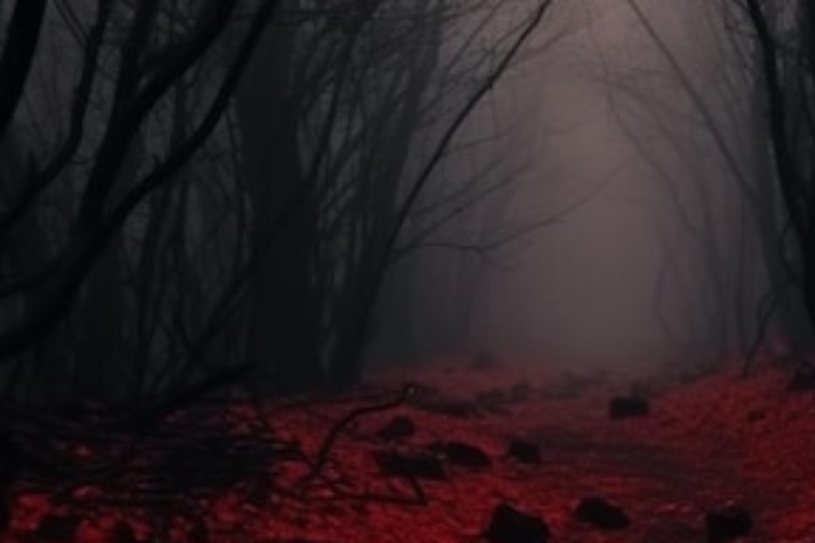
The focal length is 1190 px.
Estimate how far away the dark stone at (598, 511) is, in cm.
684.2
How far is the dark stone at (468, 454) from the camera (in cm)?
841.4
